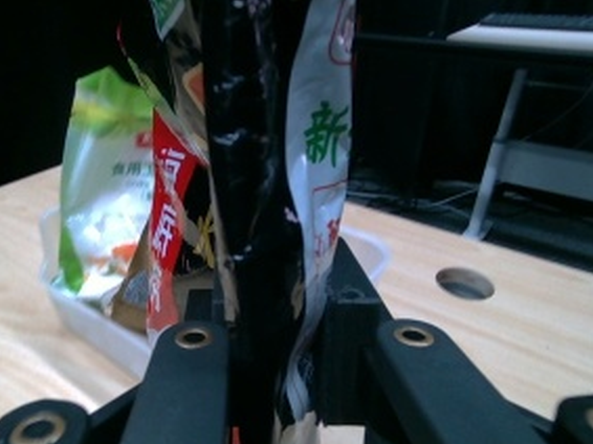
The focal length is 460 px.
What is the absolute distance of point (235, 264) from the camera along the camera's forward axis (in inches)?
2.54

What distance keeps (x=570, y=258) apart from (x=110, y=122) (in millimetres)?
1805

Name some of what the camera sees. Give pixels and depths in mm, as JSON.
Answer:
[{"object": "packet", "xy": [256, 160], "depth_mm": 60}]

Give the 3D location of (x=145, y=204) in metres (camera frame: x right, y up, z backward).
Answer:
(-0.117, 0.014, -0.342)

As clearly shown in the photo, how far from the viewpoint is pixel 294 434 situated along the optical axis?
7.9 cm

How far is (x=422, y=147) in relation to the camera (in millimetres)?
1786

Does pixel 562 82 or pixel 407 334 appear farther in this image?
pixel 562 82

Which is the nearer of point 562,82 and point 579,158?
point 579,158

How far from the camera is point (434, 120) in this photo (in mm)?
1824

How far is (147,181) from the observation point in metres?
0.343

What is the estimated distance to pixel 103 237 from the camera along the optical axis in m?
0.331

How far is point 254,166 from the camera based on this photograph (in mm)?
61

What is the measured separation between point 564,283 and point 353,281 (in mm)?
434

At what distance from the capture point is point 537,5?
1.542 metres

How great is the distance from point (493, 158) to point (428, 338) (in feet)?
5.553

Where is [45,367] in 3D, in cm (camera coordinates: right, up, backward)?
(-18.3, -10.7, -30.9)

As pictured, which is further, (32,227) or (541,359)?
(32,227)

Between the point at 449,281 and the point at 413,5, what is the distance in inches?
52.35
